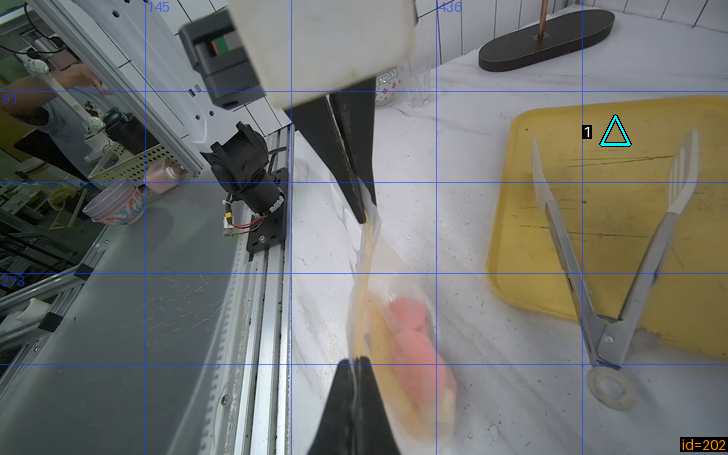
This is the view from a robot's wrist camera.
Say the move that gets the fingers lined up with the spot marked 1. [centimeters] Right: 33.4 centimeters, up: 4.7 centimeters
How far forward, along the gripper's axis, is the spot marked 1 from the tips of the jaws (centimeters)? 28.5 centimeters
